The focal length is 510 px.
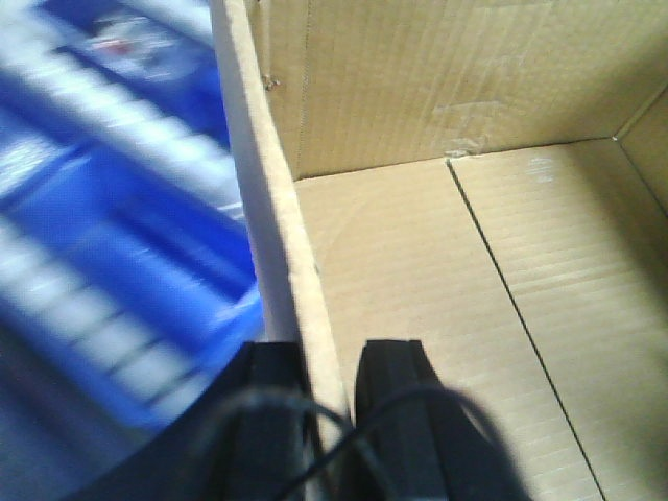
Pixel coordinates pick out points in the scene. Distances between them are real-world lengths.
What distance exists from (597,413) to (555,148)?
0.621 ft

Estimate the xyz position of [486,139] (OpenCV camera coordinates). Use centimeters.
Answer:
(11.5, -6.3, 36.0)

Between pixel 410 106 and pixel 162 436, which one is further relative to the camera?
pixel 410 106

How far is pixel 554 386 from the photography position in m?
0.29

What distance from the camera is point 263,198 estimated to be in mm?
112

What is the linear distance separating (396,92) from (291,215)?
0.720 feet

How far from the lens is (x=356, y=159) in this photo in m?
0.34

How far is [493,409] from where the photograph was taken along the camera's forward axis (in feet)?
0.92

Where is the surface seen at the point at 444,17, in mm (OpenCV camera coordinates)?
(61, -107, 260)

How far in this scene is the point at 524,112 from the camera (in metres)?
0.34

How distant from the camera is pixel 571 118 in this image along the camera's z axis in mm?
361

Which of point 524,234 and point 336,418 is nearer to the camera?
point 336,418

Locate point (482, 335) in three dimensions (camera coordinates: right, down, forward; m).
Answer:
(0.094, 0.062, 0.303)

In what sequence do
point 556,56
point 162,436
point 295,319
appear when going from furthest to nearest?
point 556,56
point 295,319
point 162,436

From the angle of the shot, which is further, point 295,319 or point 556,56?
point 556,56

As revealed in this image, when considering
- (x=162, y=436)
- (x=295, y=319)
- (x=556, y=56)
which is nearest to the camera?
(x=162, y=436)

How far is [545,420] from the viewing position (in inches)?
11.09

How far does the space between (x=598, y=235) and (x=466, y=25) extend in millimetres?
175

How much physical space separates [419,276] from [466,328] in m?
0.04

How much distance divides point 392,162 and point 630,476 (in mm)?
225

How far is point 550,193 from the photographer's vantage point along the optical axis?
1.188ft

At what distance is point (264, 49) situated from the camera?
0.25m

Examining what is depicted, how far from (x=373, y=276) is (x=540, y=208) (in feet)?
0.43
